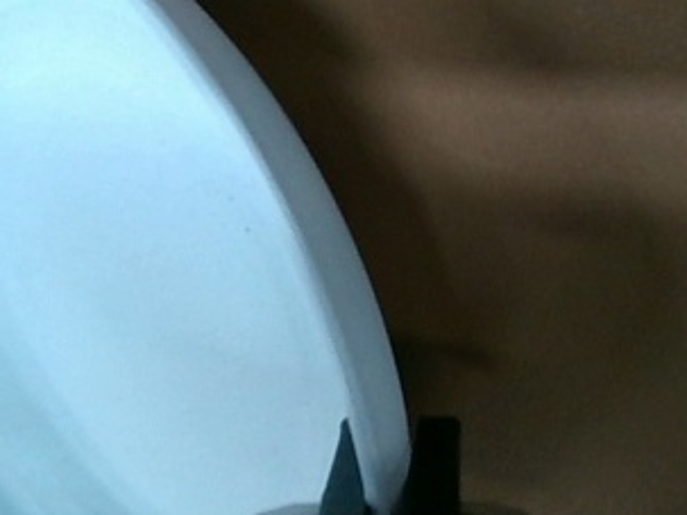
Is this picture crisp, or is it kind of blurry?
It is rather blurry, with soft edges and a dim right side.
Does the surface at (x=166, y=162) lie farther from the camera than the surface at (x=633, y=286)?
Yes
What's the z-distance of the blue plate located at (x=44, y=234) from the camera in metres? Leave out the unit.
0.227
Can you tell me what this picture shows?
A close-up of a smooth, pale bluish-white object with a curved rim against a brown, shadowy surface, with dark gripper tips at the bottom edge.
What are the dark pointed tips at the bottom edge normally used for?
Gripping and picking things up.
